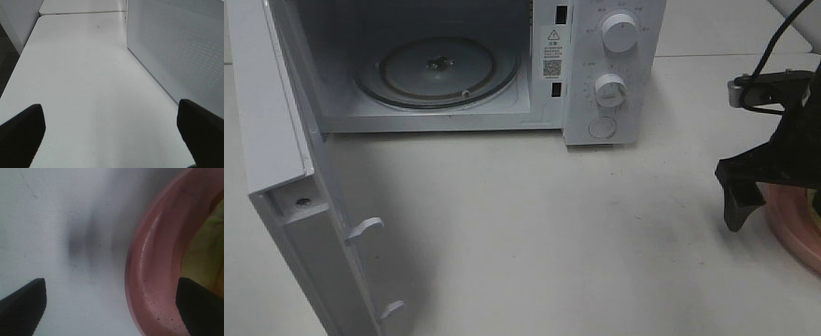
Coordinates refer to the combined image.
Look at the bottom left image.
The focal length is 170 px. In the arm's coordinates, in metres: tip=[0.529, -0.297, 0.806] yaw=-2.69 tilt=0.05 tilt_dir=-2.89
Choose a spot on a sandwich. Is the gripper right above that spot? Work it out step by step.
Sandwich: at (204, 248)
Going straight down, the gripper lands at: (108, 259)
Error right in the image ≈ 0.076 m
Error up in the image ≈ 0.021 m
Image right, in the arm's axes = (cos(yaw), sin(yaw)) = (cos(-2.69), sin(-2.69)) = (-0.900, -0.436)
Image up, in the arm's axes = (-sin(yaw), cos(yaw)) = (0.436, -0.900)
Move = error right × image right + error up × image up = 0.076 × (-0.900, -0.436) + 0.021 × (0.436, -0.900) = (-0.059, -0.052) m
New position = tip + move = (0.529, -0.297) + (-0.059, -0.052) = (0.470, -0.349) m
Length of the move = √((-0.059)² + (-0.052)²) = 0.079 m
Lined up (within 0.02 m)? 0.079 ≥ 0.02, so no
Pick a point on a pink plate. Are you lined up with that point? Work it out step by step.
Pink plate: at (154, 273)
Going straight down, the gripper lands at: (108, 259)
Error right in the image ≈ 0.043 m
Error up in the image ≈ -0.010 m
Image right, in the arm's axes = (cos(yaw), sin(yaw)) = (cos(-2.69), sin(-2.69)) = (-0.900, -0.436)
Image up, in the arm's axes = (-sin(yaw), cos(yaw)) = (0.436, -0.900)
Move = error right × image right + error up × image up = 0.043 × (-0.900, -0.436) + (-0.010) × (0.436, -0.900) = (-0.043, -0.010) m
New position = tip + move = (0.529, -0.297) + (-0.043, -0.010) = (0.486, -0.307) m
Length of the move = √((-0.043)² + (-0.010)²) = 0.044 m
Lined up (within 0.02 m)? 0.044 ≥ 0.02, so no
